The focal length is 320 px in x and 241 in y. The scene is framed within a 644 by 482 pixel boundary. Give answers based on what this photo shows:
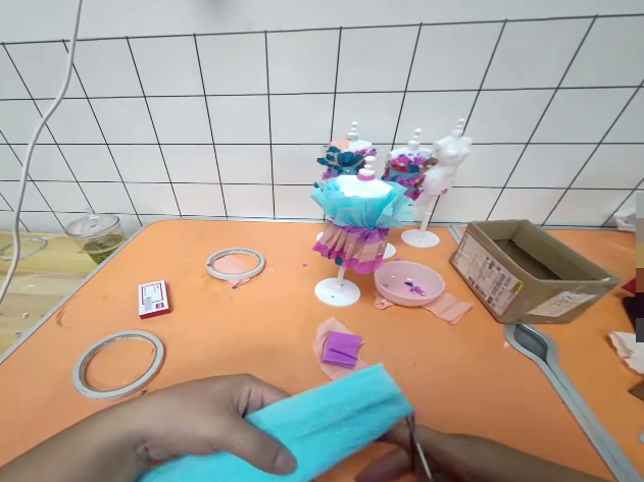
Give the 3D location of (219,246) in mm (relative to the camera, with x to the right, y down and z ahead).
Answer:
(-187, 13, 560)

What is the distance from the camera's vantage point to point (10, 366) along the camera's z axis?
12.73 inches

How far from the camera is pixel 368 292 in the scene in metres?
0.473

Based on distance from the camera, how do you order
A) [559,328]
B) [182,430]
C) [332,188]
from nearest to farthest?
[182,430] < [332,188] < [559,328]

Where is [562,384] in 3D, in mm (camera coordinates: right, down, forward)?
(238, 190, 379)

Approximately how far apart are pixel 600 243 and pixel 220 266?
63.8cm

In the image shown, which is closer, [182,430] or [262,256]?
[182,430]

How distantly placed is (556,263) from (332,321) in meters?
0.292

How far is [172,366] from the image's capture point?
13.77 inches

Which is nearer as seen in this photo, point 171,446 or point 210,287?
point 171,446

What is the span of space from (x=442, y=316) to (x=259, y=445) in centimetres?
31.0

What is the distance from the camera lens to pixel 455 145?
45.4cm

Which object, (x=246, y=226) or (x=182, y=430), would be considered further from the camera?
(x=246, y=226)

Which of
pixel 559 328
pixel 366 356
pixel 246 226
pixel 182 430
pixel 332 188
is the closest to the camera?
pixel 182 430

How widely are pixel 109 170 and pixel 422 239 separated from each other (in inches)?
24.24

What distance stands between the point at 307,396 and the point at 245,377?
0.173ft

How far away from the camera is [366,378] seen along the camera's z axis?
9.46 inches

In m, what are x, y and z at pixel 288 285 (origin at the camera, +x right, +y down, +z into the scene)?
(-0.052, 0.087, 0.479)

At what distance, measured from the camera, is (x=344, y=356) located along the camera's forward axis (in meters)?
0.376

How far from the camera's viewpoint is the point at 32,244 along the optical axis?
610 millimetres

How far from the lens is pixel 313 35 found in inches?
15.93

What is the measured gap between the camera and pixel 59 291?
0.483 meters

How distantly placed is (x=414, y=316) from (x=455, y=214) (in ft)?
1.018
